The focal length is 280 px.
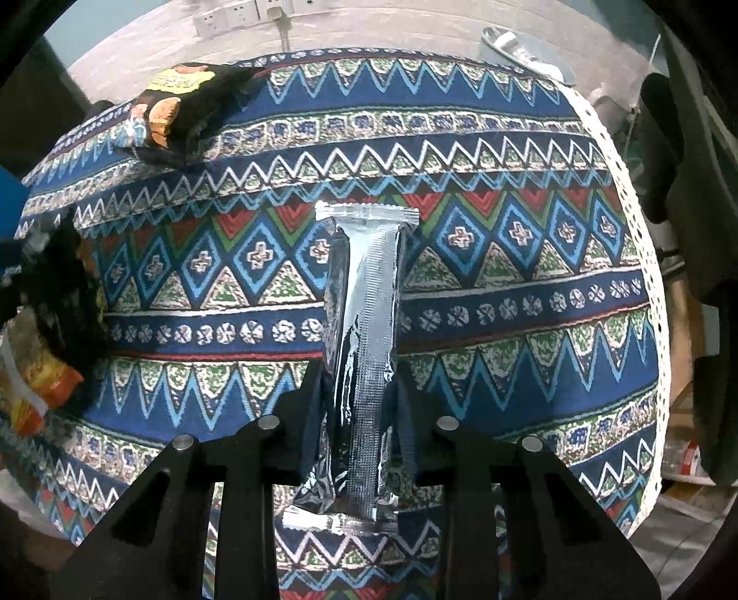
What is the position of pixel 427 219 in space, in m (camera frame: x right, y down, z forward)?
(0.038, -0.043, 0.146)

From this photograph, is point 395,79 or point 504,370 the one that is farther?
point 395,79

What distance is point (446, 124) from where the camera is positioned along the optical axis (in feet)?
0.509

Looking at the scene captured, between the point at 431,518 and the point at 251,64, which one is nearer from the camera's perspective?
the point at 431,518

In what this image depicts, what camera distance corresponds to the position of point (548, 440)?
109 millimetres

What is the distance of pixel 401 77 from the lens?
0.155m

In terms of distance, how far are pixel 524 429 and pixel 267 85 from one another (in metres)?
0.272

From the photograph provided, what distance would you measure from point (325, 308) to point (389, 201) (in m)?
0.072

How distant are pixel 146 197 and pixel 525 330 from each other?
255mm

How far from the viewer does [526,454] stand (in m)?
0.061

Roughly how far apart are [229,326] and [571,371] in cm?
18.0

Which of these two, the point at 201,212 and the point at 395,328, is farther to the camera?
the point at 201,212

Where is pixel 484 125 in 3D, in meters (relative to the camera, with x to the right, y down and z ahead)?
(0.086, -0.117, 0.152)

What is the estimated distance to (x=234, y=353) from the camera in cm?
13.1

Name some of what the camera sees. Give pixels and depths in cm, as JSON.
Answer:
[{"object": "patterned tablecloth", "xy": [508, 323], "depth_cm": 12.9}, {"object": "silver foil pack", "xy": [365, 333], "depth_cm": 10.9}]

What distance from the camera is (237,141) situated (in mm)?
160

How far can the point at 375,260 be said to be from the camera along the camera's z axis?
11.7cm

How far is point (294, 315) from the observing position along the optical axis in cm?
13.7
